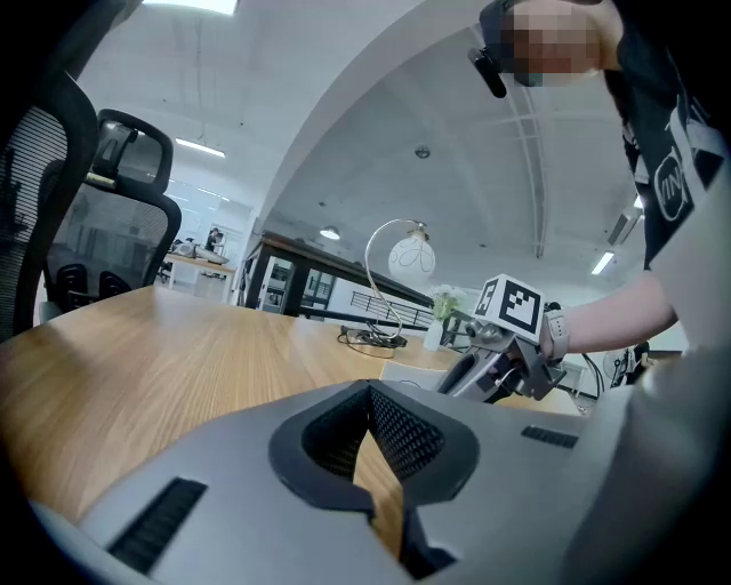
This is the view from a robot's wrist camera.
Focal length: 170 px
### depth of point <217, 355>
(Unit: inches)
7.5 in

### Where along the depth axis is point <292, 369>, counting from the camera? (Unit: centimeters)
24.2 cm

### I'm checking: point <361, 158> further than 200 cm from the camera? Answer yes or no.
Yes

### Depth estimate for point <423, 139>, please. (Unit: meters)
2.043 m

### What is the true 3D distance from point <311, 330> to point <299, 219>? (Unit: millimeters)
6080 mm

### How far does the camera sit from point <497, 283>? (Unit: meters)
0.185 m

